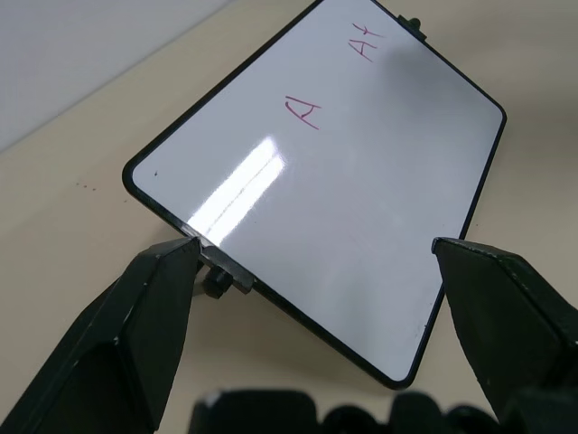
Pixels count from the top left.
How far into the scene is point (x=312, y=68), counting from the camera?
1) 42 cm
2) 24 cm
2)

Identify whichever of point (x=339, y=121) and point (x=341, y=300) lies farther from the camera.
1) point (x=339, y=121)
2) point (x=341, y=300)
1)

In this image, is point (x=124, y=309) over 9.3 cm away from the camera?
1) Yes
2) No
2)

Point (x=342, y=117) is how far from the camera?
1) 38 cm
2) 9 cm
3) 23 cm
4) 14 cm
3)

